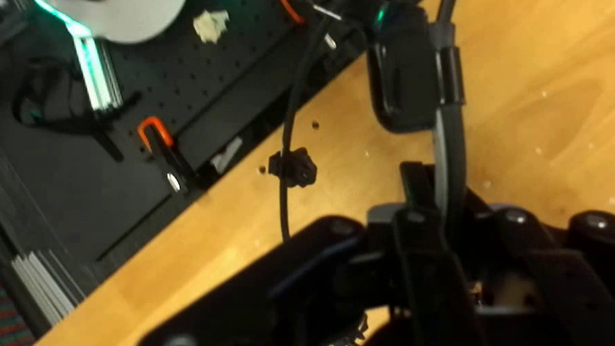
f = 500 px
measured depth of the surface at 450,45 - 14.1 cm
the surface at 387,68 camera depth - 15.0 cm
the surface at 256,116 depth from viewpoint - 60.3 cm
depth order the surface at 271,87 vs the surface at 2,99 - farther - the surface at 2,99
